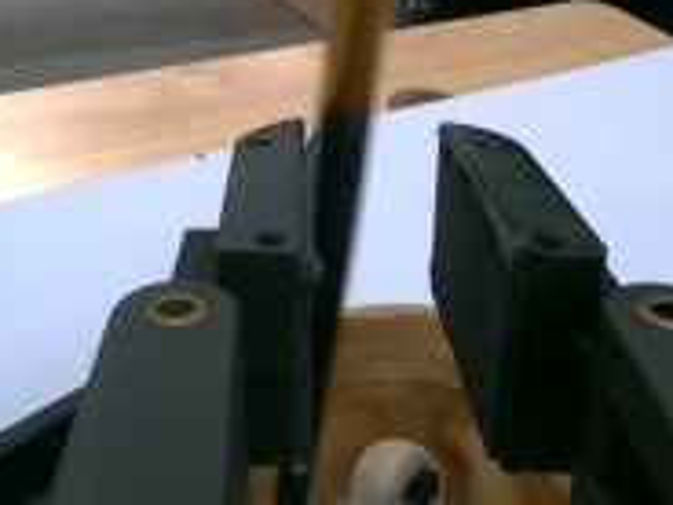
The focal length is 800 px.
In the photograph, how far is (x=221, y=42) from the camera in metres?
1.87

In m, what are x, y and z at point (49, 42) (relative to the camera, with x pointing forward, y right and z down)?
(1.729, -0.651, -0.475)

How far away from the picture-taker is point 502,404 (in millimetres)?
88

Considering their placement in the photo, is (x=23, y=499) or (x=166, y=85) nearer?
(x=23, y=499)

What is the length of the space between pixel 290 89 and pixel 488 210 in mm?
323

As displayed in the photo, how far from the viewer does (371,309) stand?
0.14 metres

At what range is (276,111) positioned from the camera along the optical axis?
0.38 m

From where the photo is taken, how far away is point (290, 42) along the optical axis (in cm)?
193.0

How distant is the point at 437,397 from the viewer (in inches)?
6.01

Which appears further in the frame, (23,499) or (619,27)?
(619,27)

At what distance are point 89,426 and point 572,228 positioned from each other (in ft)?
0.17

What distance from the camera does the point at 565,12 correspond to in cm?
55.0

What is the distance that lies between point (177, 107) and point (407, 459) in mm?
311

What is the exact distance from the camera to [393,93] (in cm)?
42.0

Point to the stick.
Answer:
(356, 53)

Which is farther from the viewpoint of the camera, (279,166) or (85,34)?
(85,34)

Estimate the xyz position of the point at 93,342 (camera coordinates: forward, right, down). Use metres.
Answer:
(0.224, -0.069, 0.025)

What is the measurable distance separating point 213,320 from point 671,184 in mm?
325
